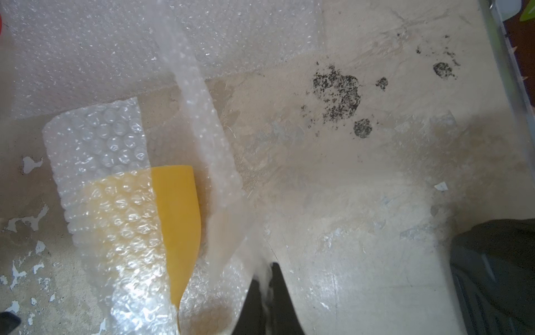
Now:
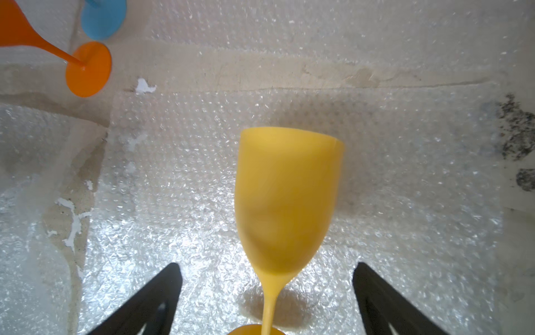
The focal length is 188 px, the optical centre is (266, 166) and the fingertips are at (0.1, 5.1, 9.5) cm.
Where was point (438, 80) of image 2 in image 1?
[277, 72]
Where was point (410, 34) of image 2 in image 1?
[244, 41]
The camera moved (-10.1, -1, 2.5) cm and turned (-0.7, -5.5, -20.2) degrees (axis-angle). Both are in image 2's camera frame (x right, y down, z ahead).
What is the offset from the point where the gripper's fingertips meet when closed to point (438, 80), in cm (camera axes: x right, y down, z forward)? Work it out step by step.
Same point in image 1: (277, 72)
Lens distortion: small
Corrected for the turn = (277, 72) rotated by (0.7, 5.5, 20.2) degrees = (328, 80)
Disparity in x = 328 - 438 = -110 px
Pixels from centre = 328 - 266 = 62 px
Depth = (focal length × move right - pixels from centre × move ahead) / disparity = (188 × (-10.1) - 62 × 2.5) / (-110) = (-1898.8 - 155) / (-110) = -2053.8 / (-110) = 18.7 cm
Right of the camera ≈ 17.2 cm
Down from the camera ≈ -8.0 cm
From the fingertips = (right, down, depth) - fingertips = (17.2, -8.0, 18.7) - (0.1, 5.1, 9.5) = (17.1, -13.1, 9.2) cm
Is that point where the fingertips would close? no
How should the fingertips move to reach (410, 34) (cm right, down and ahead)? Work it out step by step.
Same point in image 1: (244, 41)
Lens distortion: small
Corrected for the turn = (244, 41) rotated by (0.7, 5.5, 20.2) degrees = (307, 40)
Disparity in x = 307 - 410 = -103 px
Pixels from centre = 307 - 266 = 41 px
Depth = (focal length × move right - pixels from centre × move ahead) / disparity = (188 × (-10.1) - 41 × 2.5) / (-103) = (-1898.8 - 102.5) / (-103) = -2001.3 / (-103) = 19.4 cm
Right of the camera ≈ 15.0 cm
Down from the camera ≈ -12.8 cm
From the fingertips = (right, down, depth) - fingertips = (15.0, -12.8, 19.4) - (0.1, 5.1, 9.5) = (14.9, -17.9, 9.9) cm
Is that point where the fingertips would close? no
